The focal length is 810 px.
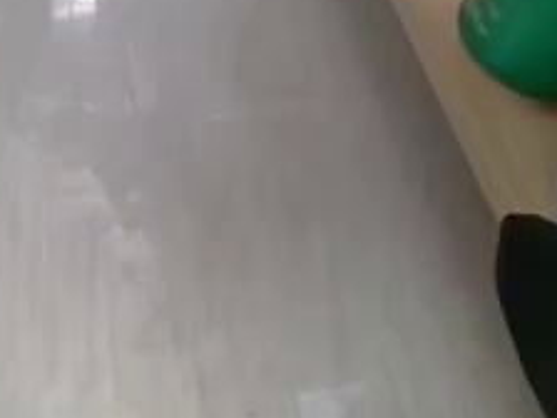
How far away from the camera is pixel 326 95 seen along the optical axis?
37.0 cm

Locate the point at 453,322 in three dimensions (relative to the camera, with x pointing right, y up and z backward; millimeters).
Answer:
(64, -41, -320)

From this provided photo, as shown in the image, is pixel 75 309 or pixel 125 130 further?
pixel 125 130

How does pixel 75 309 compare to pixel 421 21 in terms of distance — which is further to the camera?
pixel 421 21

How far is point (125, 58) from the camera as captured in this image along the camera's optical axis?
0.35 m

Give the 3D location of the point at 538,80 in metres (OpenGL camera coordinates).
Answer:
(0.096, 0.049, -0.314)

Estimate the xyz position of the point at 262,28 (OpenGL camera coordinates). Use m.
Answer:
(-0.009, 0.087, -0.386)

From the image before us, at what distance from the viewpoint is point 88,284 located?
0.29 metres

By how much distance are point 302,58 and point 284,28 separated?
21 mm

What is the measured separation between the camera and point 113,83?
1.127 ft

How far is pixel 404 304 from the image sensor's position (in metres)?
0.32

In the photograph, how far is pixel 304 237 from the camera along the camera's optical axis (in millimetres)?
324

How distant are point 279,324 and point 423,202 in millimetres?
89

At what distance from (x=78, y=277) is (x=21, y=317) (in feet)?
0.08

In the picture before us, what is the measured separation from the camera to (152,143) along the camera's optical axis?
0.33 metres

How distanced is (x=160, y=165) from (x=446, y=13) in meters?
0.14

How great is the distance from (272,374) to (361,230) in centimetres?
7.4

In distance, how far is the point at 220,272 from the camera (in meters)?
0.30

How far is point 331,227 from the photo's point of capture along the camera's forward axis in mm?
330

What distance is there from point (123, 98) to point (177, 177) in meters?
0.05
